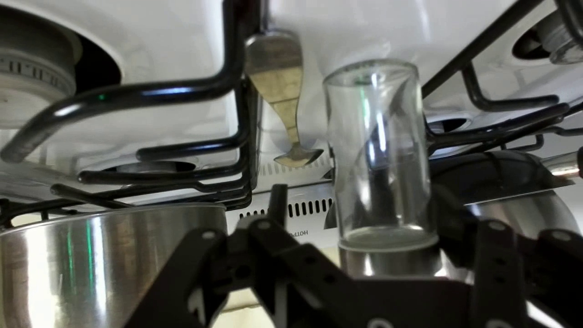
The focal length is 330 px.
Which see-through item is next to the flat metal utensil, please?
A clear glass.
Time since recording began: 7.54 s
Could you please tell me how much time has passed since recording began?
7.54 s
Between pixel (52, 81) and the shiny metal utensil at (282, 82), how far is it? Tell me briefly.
Just about 101 mm.
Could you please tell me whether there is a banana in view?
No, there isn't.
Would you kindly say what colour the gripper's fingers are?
Black.
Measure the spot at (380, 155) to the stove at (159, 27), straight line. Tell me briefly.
107 mm
